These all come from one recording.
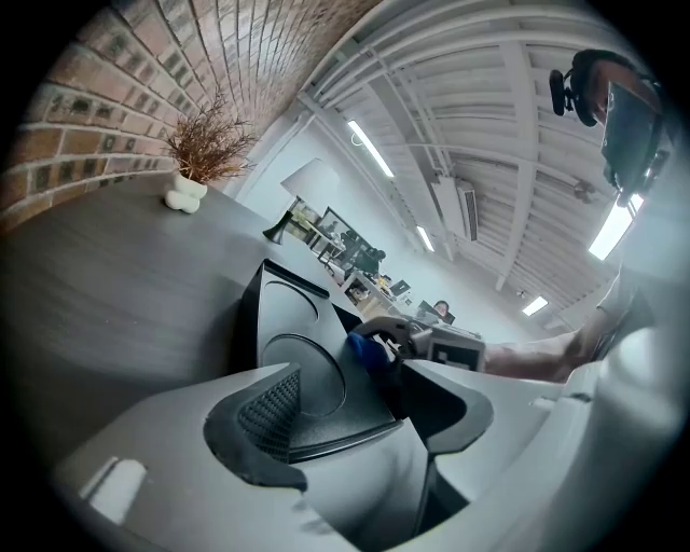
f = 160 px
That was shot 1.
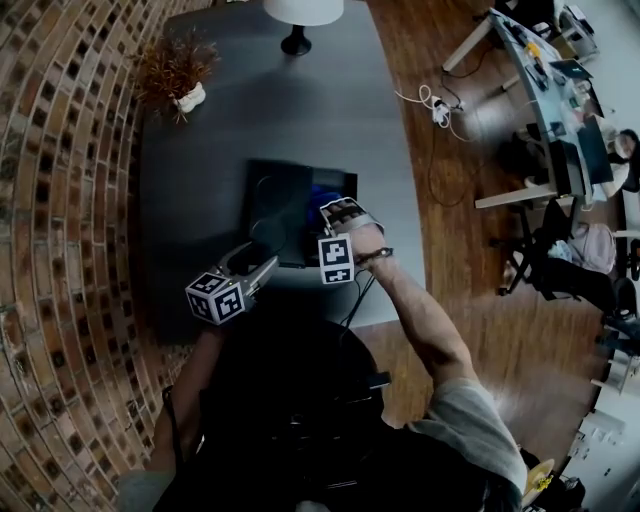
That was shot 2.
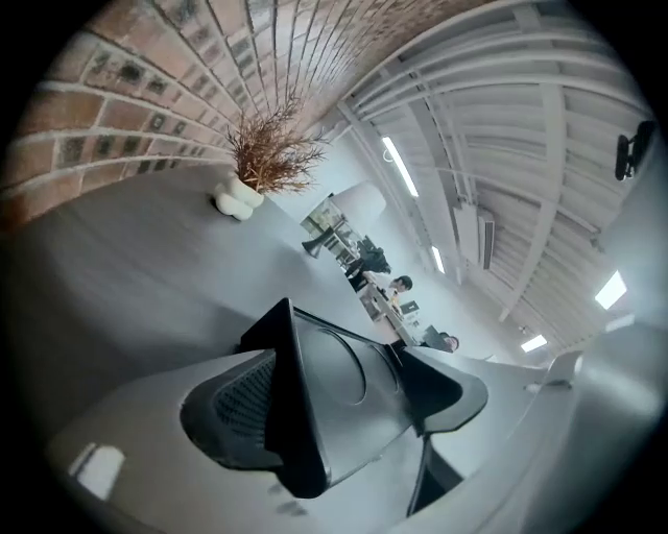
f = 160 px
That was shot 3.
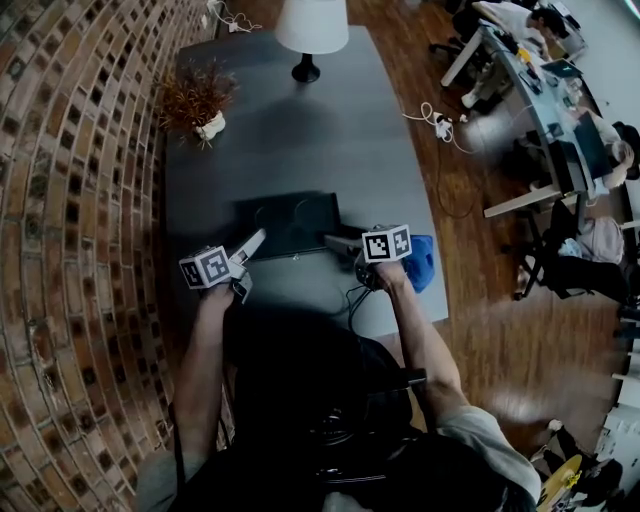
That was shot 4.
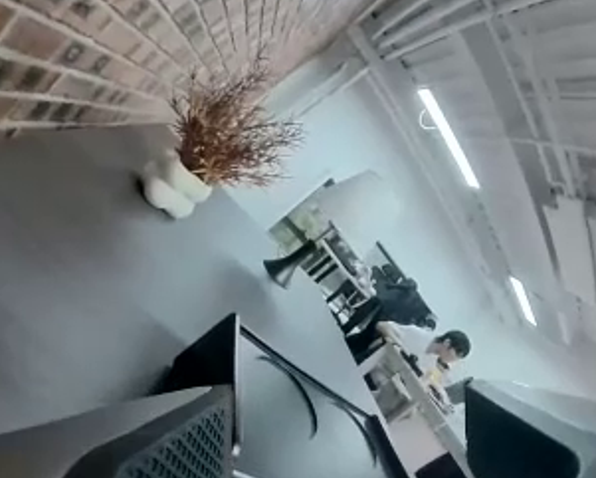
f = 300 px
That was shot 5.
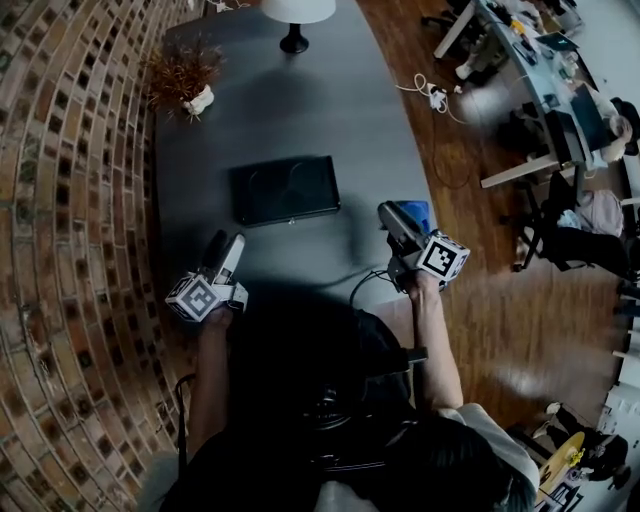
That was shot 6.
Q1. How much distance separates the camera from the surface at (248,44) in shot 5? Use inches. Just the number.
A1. 42.8

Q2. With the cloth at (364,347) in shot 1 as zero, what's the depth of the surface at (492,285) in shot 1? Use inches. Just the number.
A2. 131.3

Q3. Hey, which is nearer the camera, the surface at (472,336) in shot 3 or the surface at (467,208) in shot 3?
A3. surface at (467,208) in shot 3

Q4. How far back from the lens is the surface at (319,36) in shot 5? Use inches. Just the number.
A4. 82.1

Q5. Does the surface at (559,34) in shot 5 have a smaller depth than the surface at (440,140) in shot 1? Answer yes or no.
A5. yes

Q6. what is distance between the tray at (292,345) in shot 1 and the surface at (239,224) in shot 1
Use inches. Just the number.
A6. 21.9

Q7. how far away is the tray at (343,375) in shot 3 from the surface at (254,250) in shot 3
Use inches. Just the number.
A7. 11.5

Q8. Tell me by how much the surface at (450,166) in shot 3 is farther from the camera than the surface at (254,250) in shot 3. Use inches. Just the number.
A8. 58.4

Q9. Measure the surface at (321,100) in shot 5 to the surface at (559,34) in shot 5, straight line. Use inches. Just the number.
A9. 98.8

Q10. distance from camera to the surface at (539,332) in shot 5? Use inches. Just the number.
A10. 143.1

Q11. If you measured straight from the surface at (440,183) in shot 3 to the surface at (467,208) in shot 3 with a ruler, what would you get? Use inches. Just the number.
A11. 22.7

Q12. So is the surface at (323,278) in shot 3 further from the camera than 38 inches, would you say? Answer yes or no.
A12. no

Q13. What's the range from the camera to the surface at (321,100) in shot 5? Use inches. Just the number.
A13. 131.2

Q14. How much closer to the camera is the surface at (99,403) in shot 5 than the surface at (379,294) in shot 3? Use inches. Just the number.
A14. 61.2

